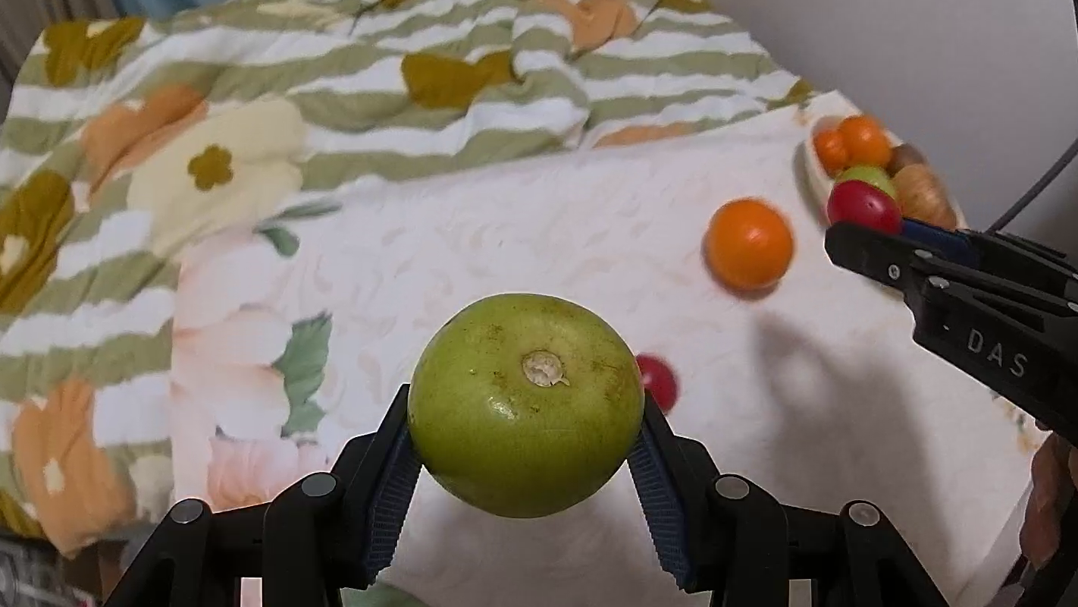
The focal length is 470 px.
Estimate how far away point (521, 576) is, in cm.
17.6
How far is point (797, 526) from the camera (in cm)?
6.4
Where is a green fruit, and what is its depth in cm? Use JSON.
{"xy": [524, 397], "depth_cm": 8.4}
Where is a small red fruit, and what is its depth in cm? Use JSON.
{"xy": [667, 387], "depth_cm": 21.0}
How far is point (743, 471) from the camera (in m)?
0.207
